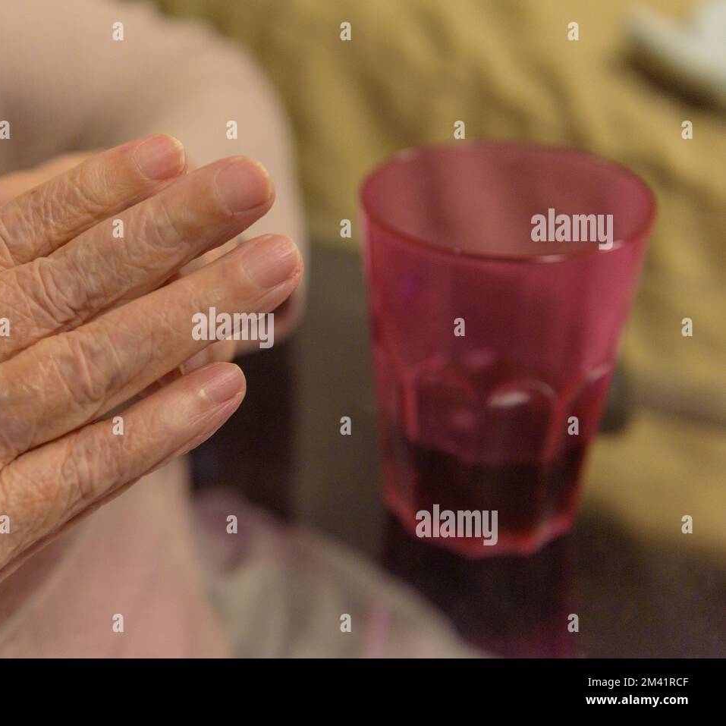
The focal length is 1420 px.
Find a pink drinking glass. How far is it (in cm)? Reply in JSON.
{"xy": [498, 329], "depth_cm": 39.3}
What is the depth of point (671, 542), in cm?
43.2
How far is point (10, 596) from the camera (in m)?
0.405
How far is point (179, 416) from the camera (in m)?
0.340
